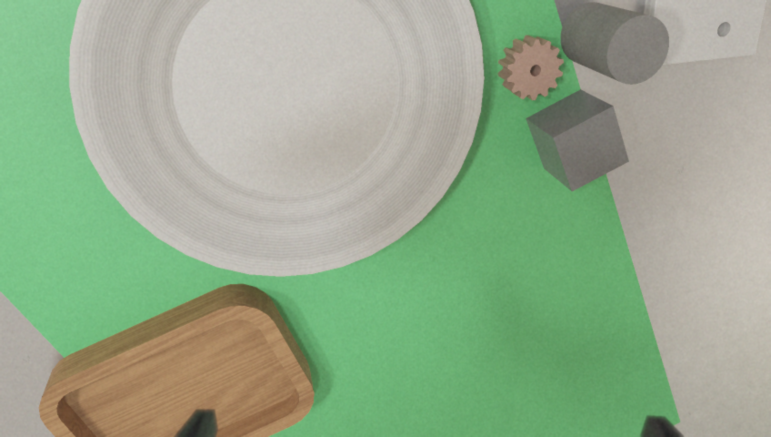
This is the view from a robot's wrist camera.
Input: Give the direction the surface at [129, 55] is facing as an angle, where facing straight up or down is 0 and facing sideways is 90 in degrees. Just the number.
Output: 19
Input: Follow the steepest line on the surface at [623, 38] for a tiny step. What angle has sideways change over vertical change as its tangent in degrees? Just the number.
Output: 90
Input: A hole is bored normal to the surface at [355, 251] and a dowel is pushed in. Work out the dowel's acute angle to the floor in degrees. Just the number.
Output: 72
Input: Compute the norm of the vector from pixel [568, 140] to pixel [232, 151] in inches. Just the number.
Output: 7
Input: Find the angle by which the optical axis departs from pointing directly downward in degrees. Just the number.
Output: 28
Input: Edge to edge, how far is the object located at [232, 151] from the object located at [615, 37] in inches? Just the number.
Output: 2
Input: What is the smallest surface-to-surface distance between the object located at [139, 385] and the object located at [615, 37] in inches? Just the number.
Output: 8
